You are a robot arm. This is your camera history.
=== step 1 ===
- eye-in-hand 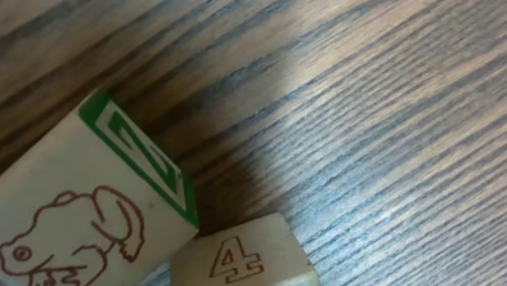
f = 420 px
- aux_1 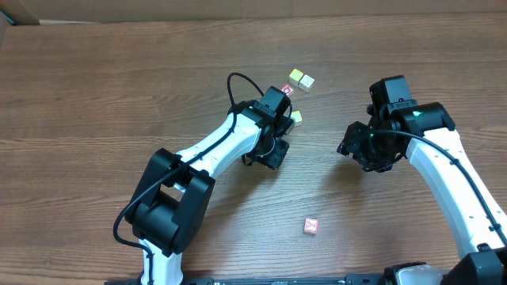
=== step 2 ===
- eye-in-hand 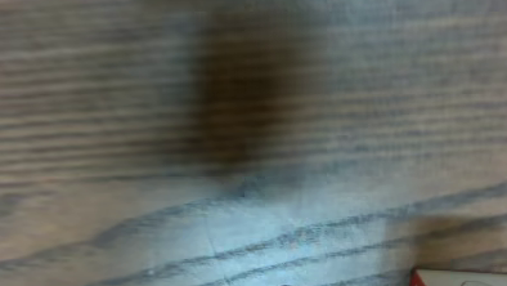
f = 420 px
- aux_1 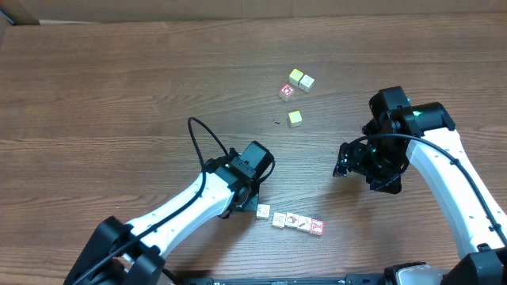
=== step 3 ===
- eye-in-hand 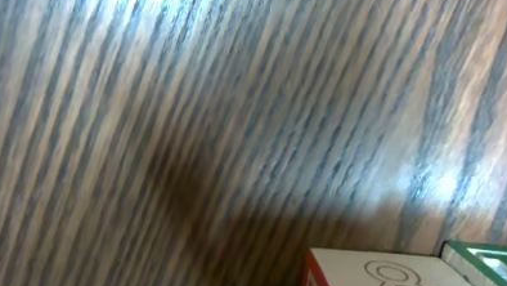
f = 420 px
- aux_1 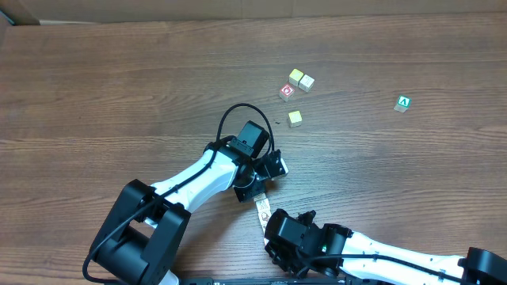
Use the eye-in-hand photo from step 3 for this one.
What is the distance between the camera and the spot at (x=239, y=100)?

Approximately 3.4 in.

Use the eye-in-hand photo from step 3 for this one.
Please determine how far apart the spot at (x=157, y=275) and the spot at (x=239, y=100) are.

My estimate is 1.7 in.

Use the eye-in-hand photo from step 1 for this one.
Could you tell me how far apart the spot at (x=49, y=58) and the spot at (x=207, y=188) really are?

Somewhere around 1.8 in.

